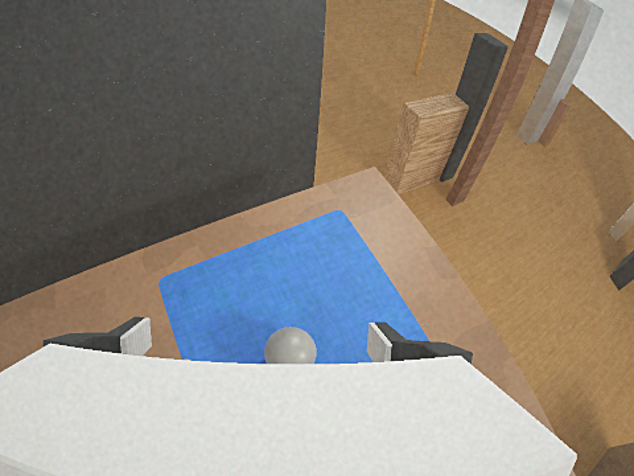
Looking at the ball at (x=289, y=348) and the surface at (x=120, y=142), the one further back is the surface at (x=120, y=142).
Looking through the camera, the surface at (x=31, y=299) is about 0.453 meters away.
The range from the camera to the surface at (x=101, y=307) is 0.465 meters.
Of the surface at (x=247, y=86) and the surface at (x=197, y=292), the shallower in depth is the surface at (x=197, y=292).
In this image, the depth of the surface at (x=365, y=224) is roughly 0.594 meters.
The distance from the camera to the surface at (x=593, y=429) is 1.189 meters.
